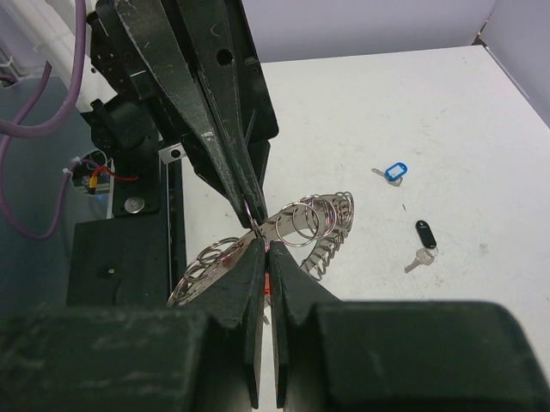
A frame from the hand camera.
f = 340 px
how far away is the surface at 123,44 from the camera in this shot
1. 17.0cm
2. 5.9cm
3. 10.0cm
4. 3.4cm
1. 17.0cm
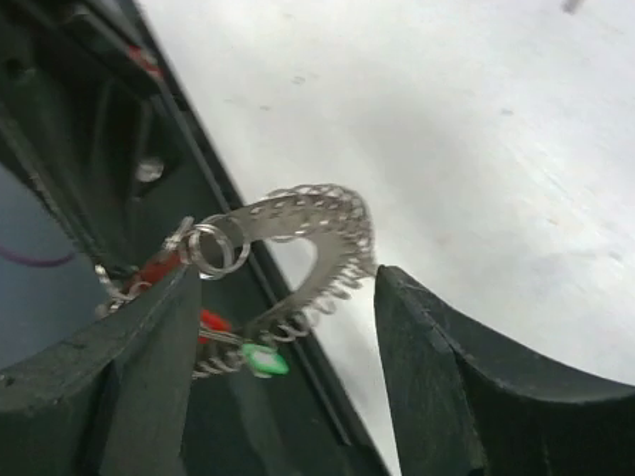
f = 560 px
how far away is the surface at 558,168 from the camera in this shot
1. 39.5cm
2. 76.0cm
1. 39.5cm
